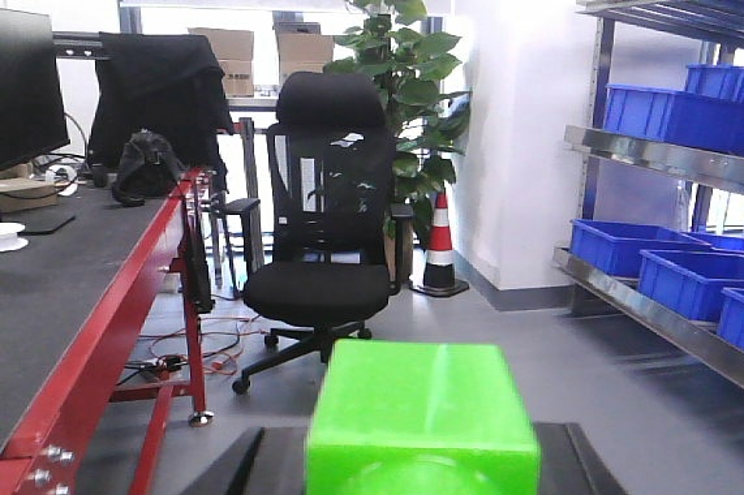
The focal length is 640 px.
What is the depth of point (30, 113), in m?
1.404
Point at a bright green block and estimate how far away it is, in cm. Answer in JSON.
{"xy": [420, 430], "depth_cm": 8.6}
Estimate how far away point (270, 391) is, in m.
2.254
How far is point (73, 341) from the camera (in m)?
0.868
